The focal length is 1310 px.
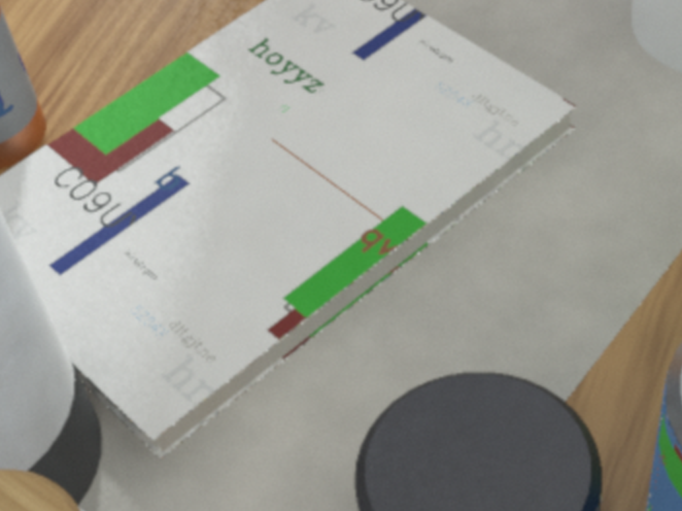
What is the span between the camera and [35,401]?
0.45 metres

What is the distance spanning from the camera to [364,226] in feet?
1.80

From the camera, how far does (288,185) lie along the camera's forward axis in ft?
1.86

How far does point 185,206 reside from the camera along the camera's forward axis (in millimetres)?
566

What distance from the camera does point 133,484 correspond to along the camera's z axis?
0.49m
